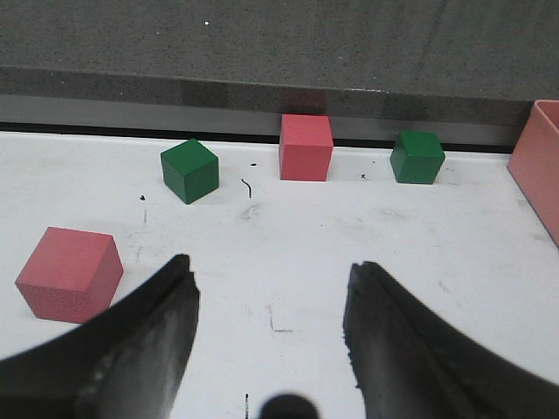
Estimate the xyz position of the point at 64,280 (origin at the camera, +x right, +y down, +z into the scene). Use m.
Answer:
(-0.177, 0.074, 0.355)

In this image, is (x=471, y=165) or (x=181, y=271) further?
(x=471, y=165)

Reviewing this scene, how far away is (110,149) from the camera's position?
1.826 ft

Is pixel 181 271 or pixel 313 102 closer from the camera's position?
pixel 181 271

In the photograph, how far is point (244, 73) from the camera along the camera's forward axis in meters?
0.538

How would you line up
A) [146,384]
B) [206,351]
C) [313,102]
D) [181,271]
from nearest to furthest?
[146,384] < [181,271] < [206,351] < [313,102]

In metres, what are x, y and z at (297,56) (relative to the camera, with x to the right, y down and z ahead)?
(0.023, -0.181, 0.581)

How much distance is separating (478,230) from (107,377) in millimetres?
521

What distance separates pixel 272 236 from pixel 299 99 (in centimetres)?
18.2

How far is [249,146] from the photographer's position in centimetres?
58.7

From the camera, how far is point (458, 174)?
23.02 inches

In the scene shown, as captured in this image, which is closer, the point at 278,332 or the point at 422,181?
the point at 278,332

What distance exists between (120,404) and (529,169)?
0.591 m

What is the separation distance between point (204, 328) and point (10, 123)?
0.399 meters

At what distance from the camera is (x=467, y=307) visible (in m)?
0.440

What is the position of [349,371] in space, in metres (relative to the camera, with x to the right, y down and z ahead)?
(0.061, 0.160, 0.380)

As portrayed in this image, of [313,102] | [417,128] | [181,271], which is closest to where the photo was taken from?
[181,271]

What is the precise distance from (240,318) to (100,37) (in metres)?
0.412

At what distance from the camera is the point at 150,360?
0.084m

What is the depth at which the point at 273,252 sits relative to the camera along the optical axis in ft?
1.524

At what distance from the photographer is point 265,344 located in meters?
0.391

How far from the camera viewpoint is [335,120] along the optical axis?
0.574m

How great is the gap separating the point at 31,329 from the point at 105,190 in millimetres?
176
